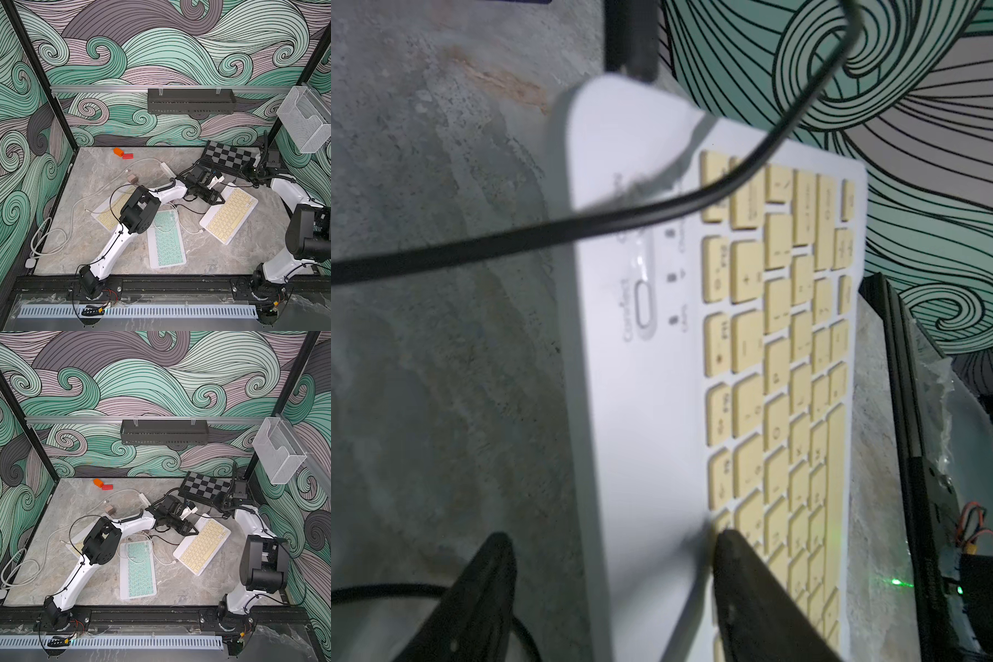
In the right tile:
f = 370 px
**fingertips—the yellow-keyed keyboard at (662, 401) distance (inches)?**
It's 1.8 inches.

